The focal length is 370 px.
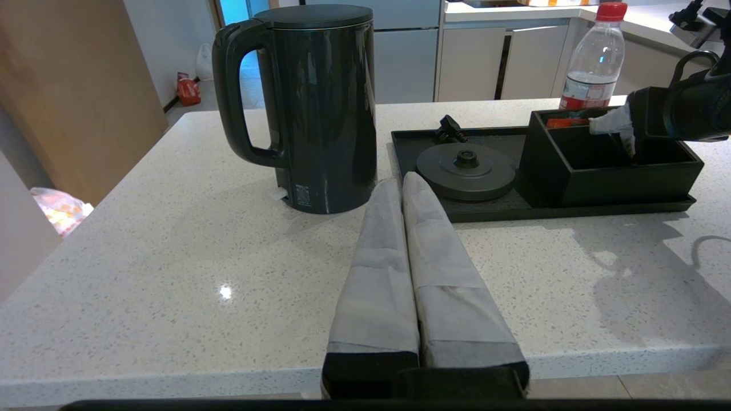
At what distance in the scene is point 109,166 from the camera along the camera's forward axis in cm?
207.0

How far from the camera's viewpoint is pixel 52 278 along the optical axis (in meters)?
0.40

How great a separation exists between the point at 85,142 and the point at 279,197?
6.337ft

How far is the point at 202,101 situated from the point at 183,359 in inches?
141.13

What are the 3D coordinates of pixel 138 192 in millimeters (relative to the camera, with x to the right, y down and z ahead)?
(-329, -30, 530)

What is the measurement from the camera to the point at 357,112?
424mm

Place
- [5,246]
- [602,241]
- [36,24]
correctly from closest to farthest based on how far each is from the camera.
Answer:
1. [602,241]
2. [5,246]
3. [36,24]

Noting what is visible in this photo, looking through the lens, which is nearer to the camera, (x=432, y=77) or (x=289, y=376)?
(x=289, y=376)

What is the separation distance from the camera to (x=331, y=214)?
1.574ft

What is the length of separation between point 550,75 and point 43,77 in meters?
2.46

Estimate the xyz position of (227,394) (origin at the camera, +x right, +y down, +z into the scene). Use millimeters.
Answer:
(-121, 156, 319)

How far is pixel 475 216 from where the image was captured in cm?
45.6

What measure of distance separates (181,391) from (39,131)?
6.166ft

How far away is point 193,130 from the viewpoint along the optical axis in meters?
0.70

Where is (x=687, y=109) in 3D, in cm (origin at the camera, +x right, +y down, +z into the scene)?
(30.8, -10.0, 35.5)

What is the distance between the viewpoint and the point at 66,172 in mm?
1733

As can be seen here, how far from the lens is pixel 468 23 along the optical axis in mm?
1791

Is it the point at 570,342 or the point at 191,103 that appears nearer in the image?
the point at 570,342

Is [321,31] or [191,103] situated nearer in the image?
[321,31]

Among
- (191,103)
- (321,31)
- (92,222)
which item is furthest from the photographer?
(191,103)

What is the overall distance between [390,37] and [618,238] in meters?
1.58

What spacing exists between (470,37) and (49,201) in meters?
2.10

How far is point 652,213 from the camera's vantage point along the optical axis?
0.47 metres
